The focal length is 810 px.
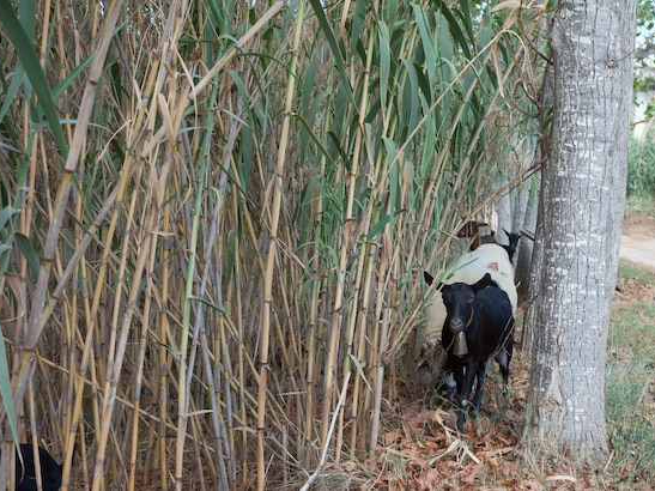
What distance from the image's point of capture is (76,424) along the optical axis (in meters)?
2.12

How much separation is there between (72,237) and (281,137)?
66 centimetres

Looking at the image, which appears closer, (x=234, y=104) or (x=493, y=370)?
(x=234, y=104)

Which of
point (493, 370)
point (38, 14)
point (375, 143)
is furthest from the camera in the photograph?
point (493, 370)

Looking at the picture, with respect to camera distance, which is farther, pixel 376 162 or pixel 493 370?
pixel 493 370

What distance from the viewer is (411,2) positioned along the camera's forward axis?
2.54 meters

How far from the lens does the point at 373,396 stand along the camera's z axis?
10.2ft

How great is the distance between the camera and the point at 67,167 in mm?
1563

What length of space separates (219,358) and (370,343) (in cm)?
55

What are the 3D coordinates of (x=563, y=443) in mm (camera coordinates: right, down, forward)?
(923, 775, 3166)

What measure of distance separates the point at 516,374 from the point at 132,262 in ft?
9.09

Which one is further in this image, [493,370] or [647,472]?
[493,370]

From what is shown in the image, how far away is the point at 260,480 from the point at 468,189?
1.82m

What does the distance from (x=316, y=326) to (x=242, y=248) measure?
403mm

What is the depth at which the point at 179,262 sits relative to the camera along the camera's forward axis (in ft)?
8.93

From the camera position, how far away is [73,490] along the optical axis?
9.73ft

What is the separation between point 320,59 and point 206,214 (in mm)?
747

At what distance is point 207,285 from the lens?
2.69m

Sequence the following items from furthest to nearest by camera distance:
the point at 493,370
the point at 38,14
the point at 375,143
the point at 493,370, the point at 375,143, the point at 38,14

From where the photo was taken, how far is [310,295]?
119 inches

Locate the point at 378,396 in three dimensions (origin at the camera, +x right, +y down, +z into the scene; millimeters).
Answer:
(186, 548, 2937)

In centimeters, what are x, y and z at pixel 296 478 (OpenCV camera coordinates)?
(-11, 84, 294)

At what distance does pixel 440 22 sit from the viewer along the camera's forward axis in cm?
273
